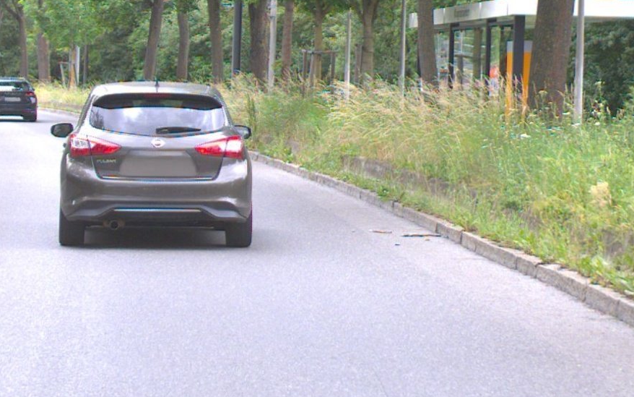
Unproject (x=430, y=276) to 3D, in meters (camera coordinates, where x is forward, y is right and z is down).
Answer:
(19.70, 0.90, 0.62)

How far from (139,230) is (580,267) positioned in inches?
178

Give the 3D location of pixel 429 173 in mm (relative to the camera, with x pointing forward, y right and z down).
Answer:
(31563, 1429, -323)

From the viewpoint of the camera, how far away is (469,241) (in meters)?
24.3

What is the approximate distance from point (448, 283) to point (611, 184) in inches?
65.6

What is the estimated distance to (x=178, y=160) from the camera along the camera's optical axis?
21489 millimetres

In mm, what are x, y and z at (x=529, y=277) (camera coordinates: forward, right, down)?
(19781, 1693, 622)

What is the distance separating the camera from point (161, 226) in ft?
73.1

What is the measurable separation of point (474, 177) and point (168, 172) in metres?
7.45

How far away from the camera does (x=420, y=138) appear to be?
35.0 meters

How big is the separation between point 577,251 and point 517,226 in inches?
122

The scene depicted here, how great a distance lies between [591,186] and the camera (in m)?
21.0

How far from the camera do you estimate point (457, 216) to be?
86.2ft

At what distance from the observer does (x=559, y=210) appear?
20749 mm

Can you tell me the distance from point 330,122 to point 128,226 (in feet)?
71.2

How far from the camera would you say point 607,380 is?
12.9 meters

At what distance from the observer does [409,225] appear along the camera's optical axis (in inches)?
1051
